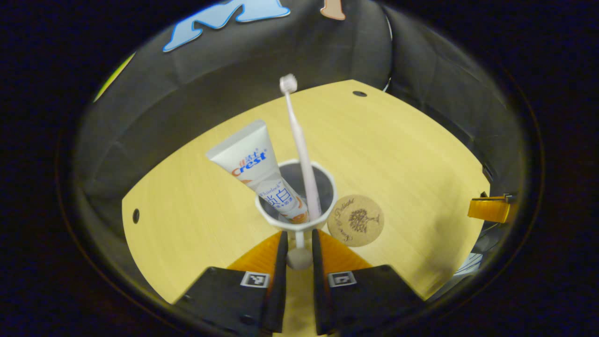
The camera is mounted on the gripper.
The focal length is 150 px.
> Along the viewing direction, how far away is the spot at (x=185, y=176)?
13.3 in from the camera.
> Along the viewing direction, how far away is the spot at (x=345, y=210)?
10.0 in from the camera.
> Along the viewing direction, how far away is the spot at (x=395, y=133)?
14.1 in from the camera.
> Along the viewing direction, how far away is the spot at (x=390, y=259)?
7.3 in from the camera.
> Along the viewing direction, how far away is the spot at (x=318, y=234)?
5.0 in from the camera.
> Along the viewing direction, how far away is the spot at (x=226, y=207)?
11.0 in from the camera.
